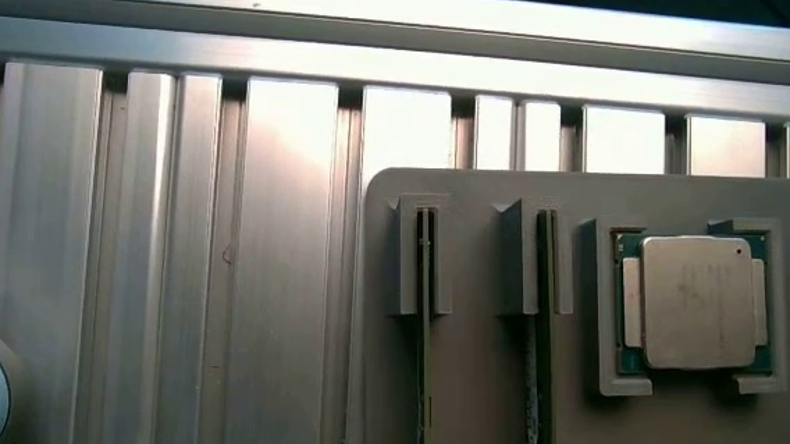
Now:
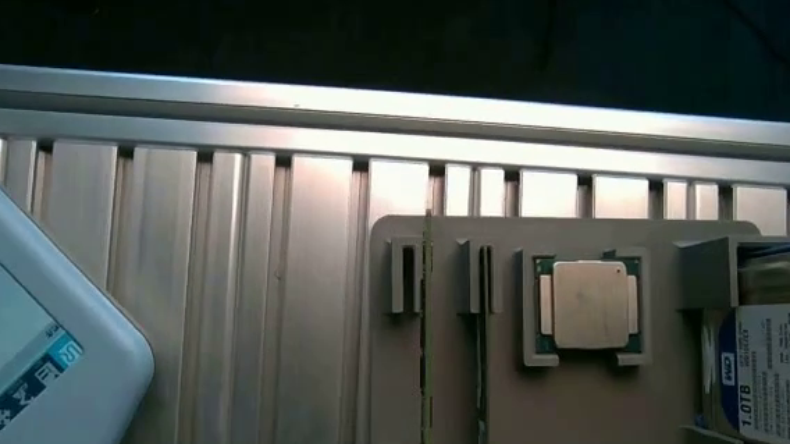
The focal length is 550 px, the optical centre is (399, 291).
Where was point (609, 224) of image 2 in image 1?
[720, 184]
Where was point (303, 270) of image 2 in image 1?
[264, 249]
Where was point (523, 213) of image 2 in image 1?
[589, 168]
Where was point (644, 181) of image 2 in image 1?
[759, 125]
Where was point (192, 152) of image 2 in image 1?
[96, 71]
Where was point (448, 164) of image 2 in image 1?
[480, 96]
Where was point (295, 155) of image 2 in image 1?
[252, 78]
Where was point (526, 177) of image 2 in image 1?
[592, 116]
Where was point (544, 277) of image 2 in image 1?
[629, 261]
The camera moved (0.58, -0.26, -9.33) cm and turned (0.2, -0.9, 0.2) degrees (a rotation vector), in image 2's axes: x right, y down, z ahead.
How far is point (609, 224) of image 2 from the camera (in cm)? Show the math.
Match in image 1: (720, 184)
Lens distortion: small
Corrected for the turn = (720, 184) rotated by (-0.2, 0.9, -0.2) degrees = (731, 184)
Parallax in x = 731 - 609 = 122 px
Pixels from centre = 731 - 399 = 332 px
Depth = (focal length * move right - pixels from centre * move ahead) / parallax = (550 * 0.58 - 332 * (-9.33)) / 122 = (319 - (-3097.56)) / 122 = 3416.56 / 122 = 28.0 cm
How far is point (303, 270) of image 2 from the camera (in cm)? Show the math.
Match in image 1: (264, 249)
Lens distortion: small
Corrected for the turn = (264, 249) rotated by (-0.2, 0.9, -0.2) degrees = (273, 252)
Parallax in x = 273 - 303 = -30 px
Pixels from centre = 273 - 399 = -126 px
Depth = (focal length * move right - pixels from centre * move ahead) / parallax = (550 * 0.58 - (-126) * (-9.33)) / (-30) = (319 - 1175.58) / (-30) = -856.58 / (-30) = 28.6 cm
